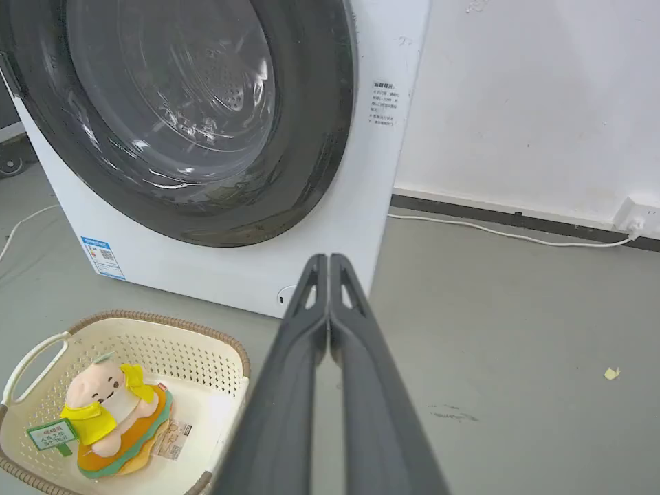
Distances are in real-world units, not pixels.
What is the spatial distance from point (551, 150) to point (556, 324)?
1.450 feet

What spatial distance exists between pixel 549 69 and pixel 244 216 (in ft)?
2.550

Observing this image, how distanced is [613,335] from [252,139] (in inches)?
33.50

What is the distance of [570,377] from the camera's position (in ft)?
2.159

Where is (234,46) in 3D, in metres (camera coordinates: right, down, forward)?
(-0.124, -0.259, 0.423)

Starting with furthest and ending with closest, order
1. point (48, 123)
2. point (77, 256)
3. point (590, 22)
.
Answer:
point (77, 256)
point (590, 22)
point (48, 123)

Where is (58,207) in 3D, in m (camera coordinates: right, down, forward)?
(-0.831, -0.121, 0.986)

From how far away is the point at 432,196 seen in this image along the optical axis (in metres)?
1.015

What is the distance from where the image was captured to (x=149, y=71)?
1.555 ft

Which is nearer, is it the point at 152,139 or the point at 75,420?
the point at 75,420

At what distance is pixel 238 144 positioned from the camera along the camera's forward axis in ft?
1.638

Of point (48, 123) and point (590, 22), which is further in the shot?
point (590, 22)

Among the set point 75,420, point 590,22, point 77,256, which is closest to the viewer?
point 75,420

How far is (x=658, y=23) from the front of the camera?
0.665 meters

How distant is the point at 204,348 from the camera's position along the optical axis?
0.526 meters

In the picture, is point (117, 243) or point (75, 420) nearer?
point (75, 420)

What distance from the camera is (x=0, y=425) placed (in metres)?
0.382

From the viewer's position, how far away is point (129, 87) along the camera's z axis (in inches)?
19.28

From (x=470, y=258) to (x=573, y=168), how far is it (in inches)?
13.86

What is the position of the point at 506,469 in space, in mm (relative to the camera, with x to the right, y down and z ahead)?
(276, 349, 528)

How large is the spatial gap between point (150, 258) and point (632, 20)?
1096 millimetres

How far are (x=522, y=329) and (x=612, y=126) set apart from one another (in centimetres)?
54.3

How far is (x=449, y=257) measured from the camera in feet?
3.004
